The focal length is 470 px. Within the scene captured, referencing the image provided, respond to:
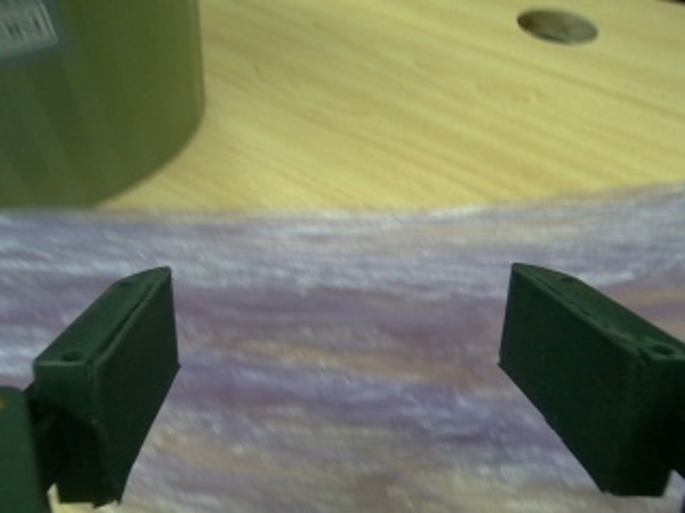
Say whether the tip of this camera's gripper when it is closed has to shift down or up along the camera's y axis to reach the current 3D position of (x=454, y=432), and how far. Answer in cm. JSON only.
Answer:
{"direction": "down", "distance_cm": 4.5}

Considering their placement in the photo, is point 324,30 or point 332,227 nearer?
point 332,227

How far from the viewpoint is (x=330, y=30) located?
0.958 feet

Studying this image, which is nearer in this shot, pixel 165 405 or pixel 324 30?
pixel 165 405

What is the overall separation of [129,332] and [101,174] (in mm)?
128

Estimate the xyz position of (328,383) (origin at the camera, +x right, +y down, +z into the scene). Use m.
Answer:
(-0.005, 0.040, 0.145)

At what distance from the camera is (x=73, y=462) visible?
62 millimetres

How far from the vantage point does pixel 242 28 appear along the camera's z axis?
28.7 cm

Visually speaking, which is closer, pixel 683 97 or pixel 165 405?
pixel 165 405

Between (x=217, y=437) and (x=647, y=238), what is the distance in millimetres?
179

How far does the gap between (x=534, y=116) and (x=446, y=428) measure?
175 mm

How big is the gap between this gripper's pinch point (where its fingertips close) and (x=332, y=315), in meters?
0.050

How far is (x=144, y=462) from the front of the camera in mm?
125

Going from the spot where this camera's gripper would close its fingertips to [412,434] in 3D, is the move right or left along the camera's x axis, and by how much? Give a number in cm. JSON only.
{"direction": "right", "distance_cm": 2.2}

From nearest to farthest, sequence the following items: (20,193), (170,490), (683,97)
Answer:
(170,490)
(20,193)
(683,97)

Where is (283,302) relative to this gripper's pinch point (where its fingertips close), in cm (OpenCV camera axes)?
(-1.9, 1.0, 5.0)

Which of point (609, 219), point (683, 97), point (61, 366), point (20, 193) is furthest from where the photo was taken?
point (683, 97)

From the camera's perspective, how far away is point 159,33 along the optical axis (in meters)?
0.164

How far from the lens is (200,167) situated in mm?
203

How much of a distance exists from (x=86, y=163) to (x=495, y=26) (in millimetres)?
266

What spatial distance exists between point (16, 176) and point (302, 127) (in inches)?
4.94

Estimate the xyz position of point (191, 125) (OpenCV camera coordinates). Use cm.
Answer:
(-7.0, -6.1, 21.1)

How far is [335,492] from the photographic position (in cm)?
12.6

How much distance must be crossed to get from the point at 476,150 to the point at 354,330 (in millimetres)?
116

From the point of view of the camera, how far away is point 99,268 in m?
0.165

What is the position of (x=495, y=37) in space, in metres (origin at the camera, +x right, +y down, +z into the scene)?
(0.094, -0.137, 0.299)

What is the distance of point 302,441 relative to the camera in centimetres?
13.3
